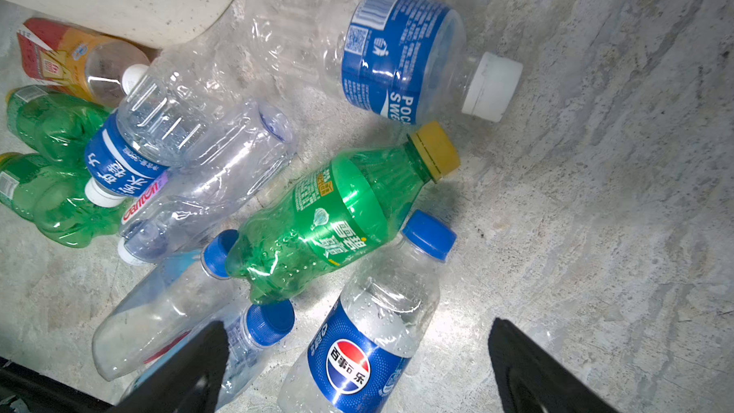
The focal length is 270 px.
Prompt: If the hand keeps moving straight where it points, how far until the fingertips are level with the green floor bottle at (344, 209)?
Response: 6 centimeters

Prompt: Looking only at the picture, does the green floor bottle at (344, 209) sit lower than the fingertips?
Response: no

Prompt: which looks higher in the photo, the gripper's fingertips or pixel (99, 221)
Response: pixel (99, 221)

